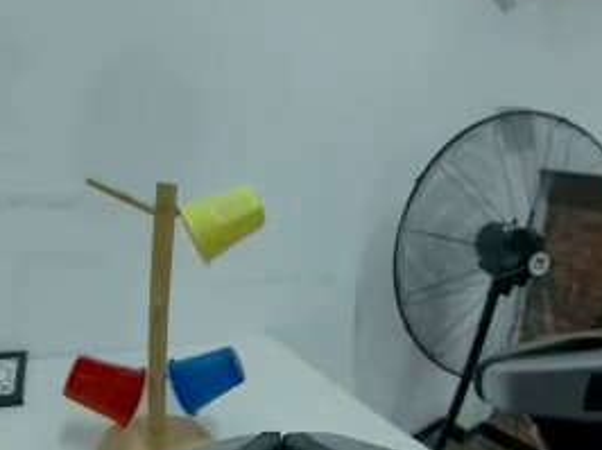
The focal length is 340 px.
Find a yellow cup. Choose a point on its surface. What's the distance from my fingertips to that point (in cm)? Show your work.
Where the fingertips would meet: pixel (295, 425), depth ~ 11.0 cm
Yellow cup: pixel (222, 222), depth ~ 33.2 cm
Ahead = object depth - fingertip depth = 33.2 - 11.0 = 22.2 cm
Right of the fingertips ~ -5.6 cm
Down from the fingertips ~ -9.9 cm
Total distance = sqrt(ahead**2 + right**2 + down**2) = sqrt(22.2**2 + (-5.6)**2 + (-9.9)**2) = 24.9 cm
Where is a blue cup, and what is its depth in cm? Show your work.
Pixel: (209, 378)
Opposite edges: (173, 390), (243, 372)
Size in pixels = sqrt((243 - 173)**2 + (390 - 372)**2) = 72 px
Real size ~ 8.3 cm
Distance = focal length * real size / size in pixels = 340 * 8.3 / 72 = 39.2 cm
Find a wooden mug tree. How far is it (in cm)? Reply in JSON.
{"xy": [164, 299], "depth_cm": 34.9}
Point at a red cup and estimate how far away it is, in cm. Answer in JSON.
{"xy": [107, 387], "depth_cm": 33.3}
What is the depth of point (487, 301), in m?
0.966
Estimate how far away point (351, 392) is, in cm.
111.5
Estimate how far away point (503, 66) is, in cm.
122.3
